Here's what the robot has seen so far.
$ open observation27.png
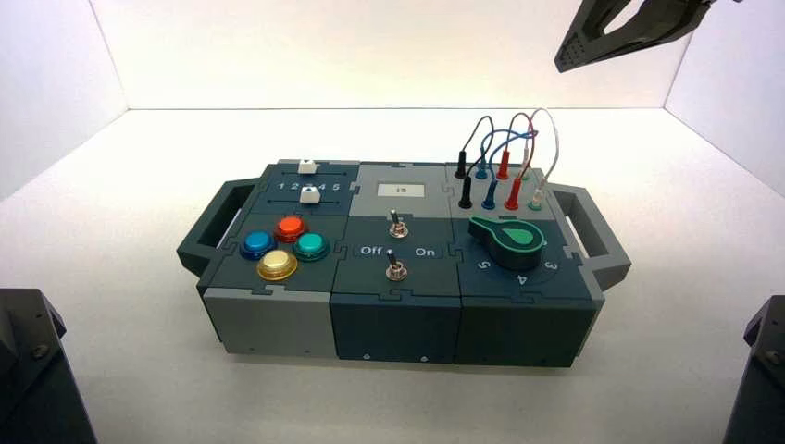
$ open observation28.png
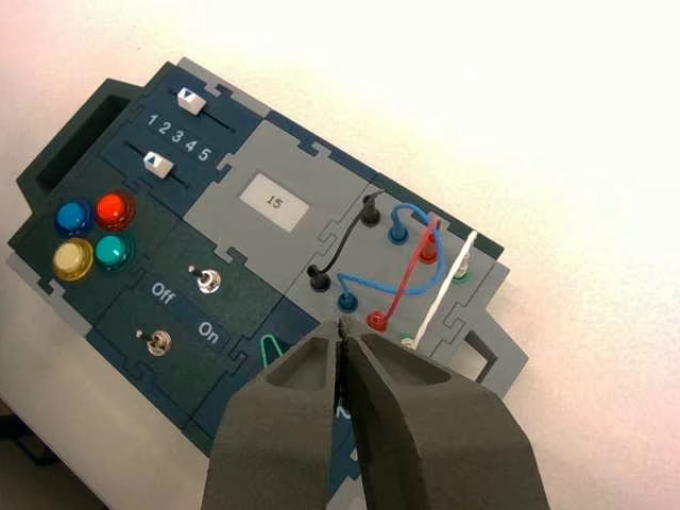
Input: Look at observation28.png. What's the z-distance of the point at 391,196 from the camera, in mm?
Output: 320 mm
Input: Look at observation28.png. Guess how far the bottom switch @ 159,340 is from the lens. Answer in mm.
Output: 304 mm
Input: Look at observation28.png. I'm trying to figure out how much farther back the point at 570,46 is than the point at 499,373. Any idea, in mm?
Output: 161 mm
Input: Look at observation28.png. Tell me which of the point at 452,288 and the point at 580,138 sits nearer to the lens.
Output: the point at 452,288
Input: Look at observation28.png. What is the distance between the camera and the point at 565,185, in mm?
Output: 397 mm
